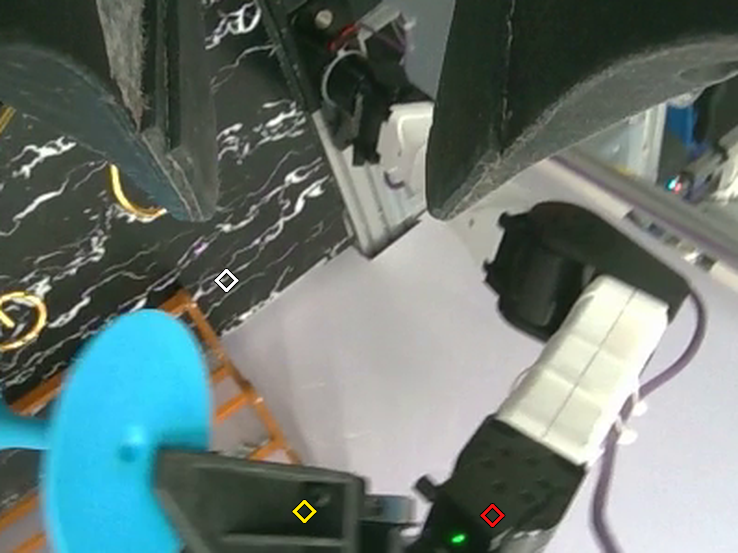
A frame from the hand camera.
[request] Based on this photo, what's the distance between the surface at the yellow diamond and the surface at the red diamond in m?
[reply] 0.13
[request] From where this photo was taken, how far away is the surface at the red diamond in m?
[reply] 0.34
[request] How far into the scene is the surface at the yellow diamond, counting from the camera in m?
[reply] 0.25
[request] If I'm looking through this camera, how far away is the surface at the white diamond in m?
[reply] 0.91
